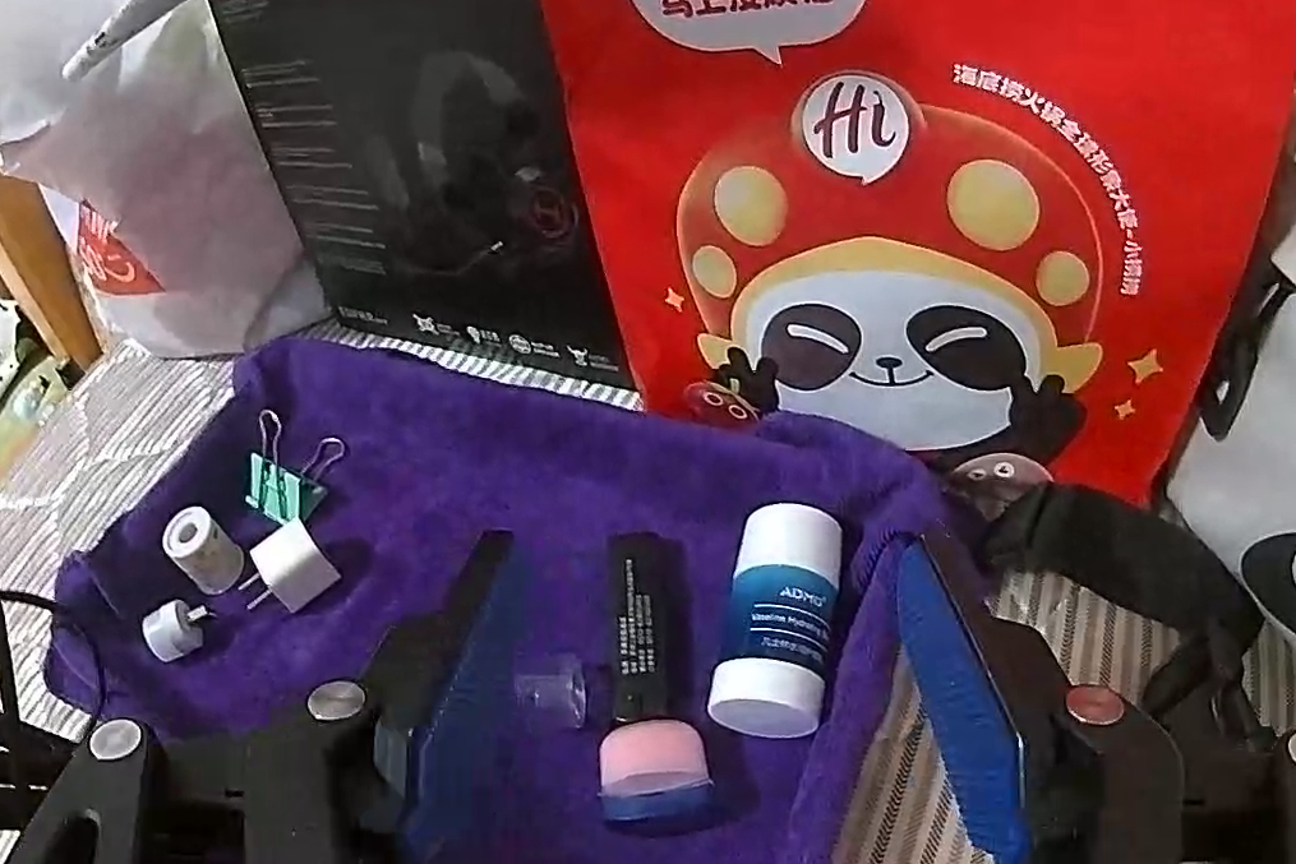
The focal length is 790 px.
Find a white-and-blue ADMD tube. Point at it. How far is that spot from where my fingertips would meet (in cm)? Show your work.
Where the fingertips would meet: at (723, 564), depth ~ 12.9 cm
White-and-blue ADMD tube: at (778, 618), depth ~ 23.6 cm
Forward = object depth - fingertip depth = 23.6 - 12.9 = 10.7 cm
Right of the fingertips ~ 1.8 cm
Down from the fingertips ~ 4.8 cm
Distance = sqrt(forward**2 + right**2 + down**2) = sqrt(10.7**2 + 1.8**2 + 4.8**2) = 11.9 cm
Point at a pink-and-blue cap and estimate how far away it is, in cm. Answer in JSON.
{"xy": [656, 771], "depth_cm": 21.6}
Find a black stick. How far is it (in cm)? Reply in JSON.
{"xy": [640, 618], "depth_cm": 26.6}
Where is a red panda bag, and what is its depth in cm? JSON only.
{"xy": [931, 95], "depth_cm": 20.9}
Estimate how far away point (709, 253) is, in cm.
27.4
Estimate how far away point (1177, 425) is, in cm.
24.5
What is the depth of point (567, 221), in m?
0.32
